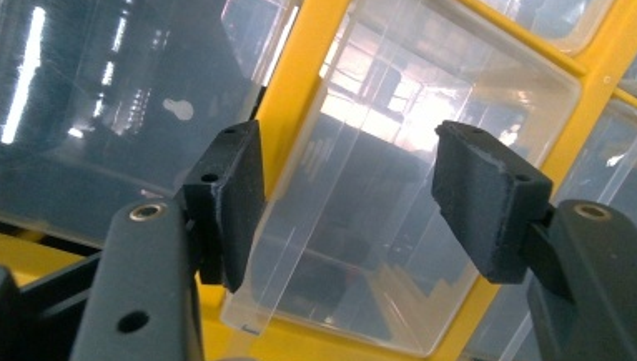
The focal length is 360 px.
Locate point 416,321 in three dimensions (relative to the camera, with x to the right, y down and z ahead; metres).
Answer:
(0.038, 0.054, 0.137)

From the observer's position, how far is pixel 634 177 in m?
0.14

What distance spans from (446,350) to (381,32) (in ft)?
0.39

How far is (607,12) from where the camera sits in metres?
0.12

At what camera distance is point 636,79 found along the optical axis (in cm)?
11.9

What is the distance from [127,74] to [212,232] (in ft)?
0.42

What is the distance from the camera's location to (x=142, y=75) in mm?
168

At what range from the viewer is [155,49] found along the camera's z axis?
0.546 feet

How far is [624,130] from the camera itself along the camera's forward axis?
0.12m

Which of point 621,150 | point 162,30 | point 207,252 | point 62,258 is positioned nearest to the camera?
point 207,252

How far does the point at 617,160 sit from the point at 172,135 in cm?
18.5

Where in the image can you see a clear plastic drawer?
(390, 132)

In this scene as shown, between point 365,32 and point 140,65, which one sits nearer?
point 365,32

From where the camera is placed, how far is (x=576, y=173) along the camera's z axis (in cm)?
12.5

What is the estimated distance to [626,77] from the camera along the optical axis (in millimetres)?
119

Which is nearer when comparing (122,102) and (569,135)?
(569,135)

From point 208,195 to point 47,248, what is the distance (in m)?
0.07

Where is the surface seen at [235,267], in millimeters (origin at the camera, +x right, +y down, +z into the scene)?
(-18, 19, 80)
